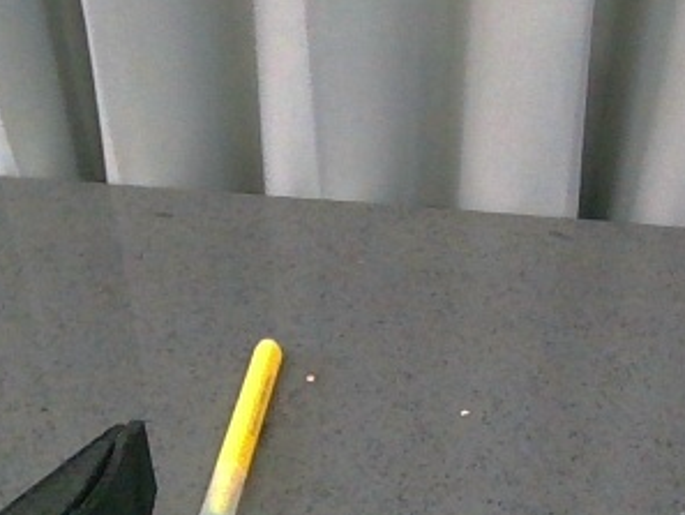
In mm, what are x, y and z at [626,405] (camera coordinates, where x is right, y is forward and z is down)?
(152, 481, 79)

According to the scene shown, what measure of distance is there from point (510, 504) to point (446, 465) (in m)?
0.038

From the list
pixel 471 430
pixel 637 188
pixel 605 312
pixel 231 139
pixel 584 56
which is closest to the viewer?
pixel 471 430

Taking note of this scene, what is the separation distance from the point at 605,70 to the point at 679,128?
2.63 inches

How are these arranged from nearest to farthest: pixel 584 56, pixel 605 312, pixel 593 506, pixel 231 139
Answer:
pixel 593 506, pixel 605 312, pixel 584 56, pixel 231 139

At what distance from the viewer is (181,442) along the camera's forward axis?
46.1 centimetres

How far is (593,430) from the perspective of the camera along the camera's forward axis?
0.463 m

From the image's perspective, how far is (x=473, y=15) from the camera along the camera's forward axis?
2.018 ft

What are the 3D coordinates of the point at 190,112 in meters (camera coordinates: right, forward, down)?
(-0.109, 0.686, -0.106)

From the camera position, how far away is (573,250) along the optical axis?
627 mm

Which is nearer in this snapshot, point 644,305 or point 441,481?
point 441,481

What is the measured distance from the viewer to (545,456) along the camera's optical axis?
1.472 ft

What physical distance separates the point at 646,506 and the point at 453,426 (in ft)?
0.339

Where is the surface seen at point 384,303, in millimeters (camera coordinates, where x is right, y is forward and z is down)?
(27, 567, 28)

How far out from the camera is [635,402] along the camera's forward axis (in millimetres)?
483

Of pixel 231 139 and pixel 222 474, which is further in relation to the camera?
pixel 231 139

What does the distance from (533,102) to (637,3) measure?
0.097m

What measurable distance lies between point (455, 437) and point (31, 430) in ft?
0.693

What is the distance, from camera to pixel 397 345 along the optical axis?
531 mm

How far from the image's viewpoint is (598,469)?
1.444ft

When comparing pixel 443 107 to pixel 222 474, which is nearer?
pixel 222 474

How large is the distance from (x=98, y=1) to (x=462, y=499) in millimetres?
406

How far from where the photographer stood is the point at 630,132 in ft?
2.119
